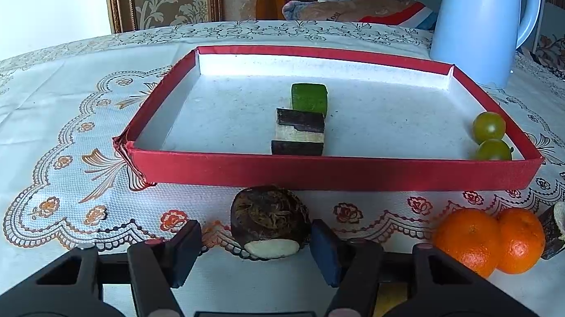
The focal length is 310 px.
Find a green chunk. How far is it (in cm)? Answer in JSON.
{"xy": [309, 98], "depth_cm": 23.9}
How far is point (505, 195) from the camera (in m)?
0.186
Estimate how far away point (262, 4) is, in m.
1.164
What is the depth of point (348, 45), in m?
0.453
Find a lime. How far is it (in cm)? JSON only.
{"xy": [494, 149], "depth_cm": 18.5}
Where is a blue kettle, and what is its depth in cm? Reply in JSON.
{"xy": [480, 31], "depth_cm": 33.7}
